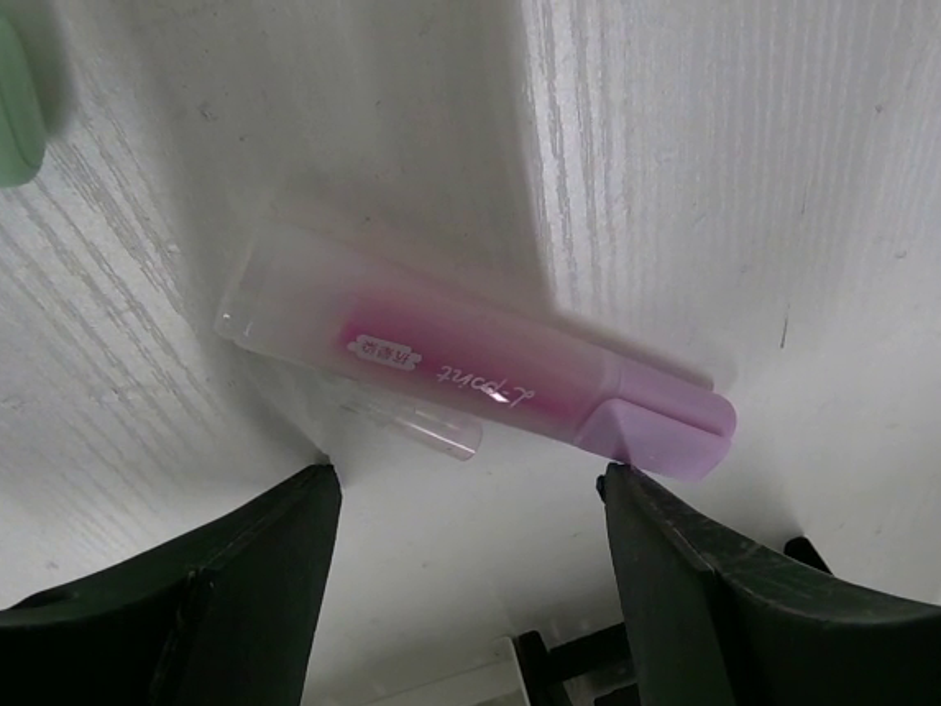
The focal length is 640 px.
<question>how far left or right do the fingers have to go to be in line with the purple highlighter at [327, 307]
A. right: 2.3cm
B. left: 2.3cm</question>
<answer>B</answer>
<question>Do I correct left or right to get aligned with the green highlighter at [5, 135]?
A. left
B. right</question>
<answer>A</answer>
